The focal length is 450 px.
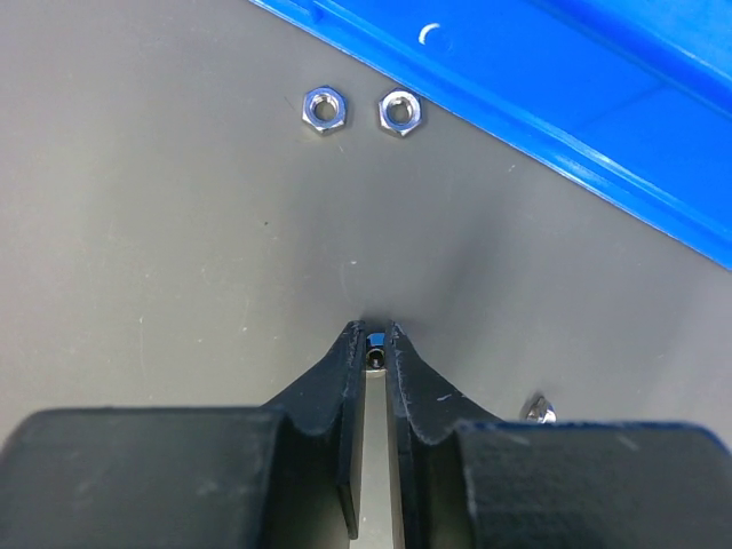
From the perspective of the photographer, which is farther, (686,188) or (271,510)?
(686,188)

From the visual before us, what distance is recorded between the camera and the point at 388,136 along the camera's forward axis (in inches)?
5.77

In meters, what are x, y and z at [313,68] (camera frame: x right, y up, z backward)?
(-0.019, 0.067, -0.144)

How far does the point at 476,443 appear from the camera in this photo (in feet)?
0.106

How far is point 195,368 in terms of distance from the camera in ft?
0.494

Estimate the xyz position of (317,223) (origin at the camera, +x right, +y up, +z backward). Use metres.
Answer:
(-0.018, 0.017, -0.148)

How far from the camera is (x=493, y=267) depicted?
15.2cm

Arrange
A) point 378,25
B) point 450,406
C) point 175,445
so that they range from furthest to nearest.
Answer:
point 378,25 → point 450,406 → point 175,445

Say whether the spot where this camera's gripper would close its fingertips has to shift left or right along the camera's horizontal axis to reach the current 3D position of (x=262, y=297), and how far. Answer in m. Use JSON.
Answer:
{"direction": "left", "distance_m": 0.038}

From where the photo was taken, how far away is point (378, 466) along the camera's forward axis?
157 mm

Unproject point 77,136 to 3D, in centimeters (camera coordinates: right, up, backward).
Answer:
(-9.5, 4.5, -14.2)

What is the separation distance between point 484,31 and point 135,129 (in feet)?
0.379

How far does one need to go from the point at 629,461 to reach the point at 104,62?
170 mm

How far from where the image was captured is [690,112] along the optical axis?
14.6 centimetres

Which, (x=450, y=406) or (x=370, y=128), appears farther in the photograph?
(x=370, y=128)

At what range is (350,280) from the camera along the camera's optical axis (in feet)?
0.494

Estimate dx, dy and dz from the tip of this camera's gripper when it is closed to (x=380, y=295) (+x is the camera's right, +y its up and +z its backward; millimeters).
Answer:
(2, 12, -2)

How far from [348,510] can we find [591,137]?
0.132 meters

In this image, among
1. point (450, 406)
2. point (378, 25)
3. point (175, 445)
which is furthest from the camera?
point (378, 25)

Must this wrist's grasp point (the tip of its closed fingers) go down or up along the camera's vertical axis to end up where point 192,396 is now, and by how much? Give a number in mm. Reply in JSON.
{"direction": "down", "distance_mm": 22}

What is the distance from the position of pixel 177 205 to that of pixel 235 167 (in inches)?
0.88

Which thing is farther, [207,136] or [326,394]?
[207,136]

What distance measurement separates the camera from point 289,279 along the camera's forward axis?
0.491ft

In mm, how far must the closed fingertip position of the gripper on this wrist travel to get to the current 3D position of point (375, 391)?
22

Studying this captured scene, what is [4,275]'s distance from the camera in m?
0.145

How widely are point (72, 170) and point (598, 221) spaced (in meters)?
0.176

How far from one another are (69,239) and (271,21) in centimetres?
9.7
